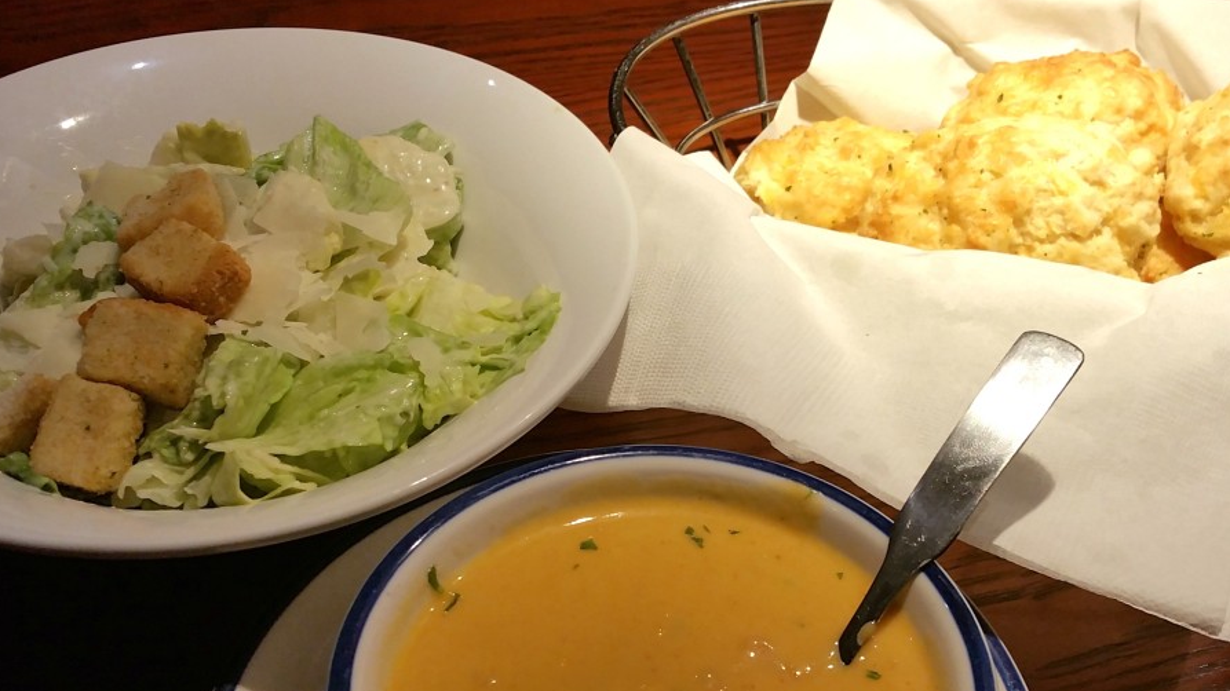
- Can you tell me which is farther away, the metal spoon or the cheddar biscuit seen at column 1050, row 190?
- the cheddar biscuit
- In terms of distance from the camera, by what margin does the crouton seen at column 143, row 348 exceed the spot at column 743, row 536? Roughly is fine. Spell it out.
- two inches
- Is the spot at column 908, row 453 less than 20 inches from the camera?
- yep
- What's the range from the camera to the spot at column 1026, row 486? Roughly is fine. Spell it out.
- twelve inches
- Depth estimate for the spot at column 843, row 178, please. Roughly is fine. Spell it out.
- fifteen inches
